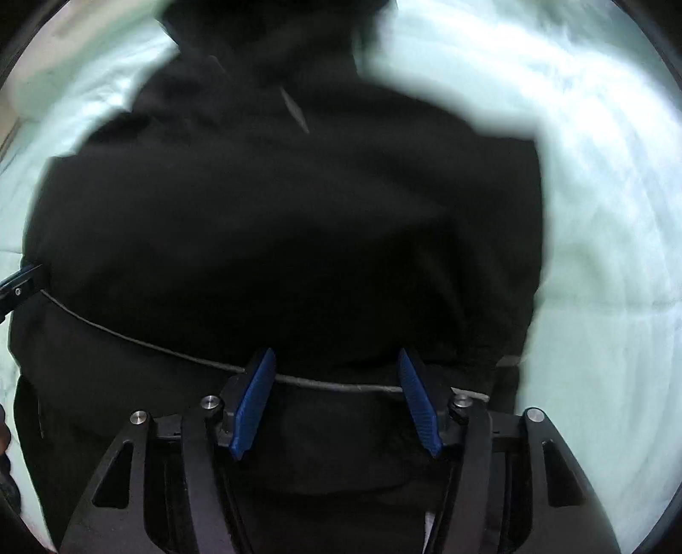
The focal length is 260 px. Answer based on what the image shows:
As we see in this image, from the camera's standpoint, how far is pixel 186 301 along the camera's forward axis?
0.120 metres

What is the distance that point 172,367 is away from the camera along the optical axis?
12.1 centimetres

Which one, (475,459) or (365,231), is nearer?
(475,459)

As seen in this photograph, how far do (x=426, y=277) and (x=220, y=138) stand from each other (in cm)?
14.2

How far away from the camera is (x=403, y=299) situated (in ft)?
0.415

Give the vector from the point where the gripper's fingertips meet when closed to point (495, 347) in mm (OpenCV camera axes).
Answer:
(90, -1, 2)

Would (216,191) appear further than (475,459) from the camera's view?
Yes

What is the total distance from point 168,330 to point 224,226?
0.066 metres

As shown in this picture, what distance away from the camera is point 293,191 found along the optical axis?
121mm

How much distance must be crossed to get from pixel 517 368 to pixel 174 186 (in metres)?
0.235

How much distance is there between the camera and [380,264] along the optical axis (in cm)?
12.2

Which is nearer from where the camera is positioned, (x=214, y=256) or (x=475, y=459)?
(x=475, y=459)

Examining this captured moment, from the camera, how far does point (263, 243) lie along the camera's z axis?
0.387 ft

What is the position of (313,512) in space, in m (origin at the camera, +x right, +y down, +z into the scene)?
(-0.013, 0.110, 0.092)

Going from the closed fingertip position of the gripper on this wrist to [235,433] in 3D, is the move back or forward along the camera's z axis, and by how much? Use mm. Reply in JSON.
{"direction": "back", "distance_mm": 61}

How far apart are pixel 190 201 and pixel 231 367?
0.297ft

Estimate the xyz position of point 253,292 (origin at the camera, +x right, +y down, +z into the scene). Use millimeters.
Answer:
(-41, 3, 122)

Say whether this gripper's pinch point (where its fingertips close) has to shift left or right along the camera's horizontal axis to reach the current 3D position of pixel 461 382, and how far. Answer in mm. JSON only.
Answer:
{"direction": "right", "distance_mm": 64}

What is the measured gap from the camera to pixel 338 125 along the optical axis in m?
0.130

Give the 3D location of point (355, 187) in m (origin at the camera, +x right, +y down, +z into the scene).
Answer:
(0.008, -0.048, 0.123)

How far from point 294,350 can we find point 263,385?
2.7 cm

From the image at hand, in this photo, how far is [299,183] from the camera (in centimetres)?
12.2

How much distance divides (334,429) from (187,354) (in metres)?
0.088

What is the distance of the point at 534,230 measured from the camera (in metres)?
0.137

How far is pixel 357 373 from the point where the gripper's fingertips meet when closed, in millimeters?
11
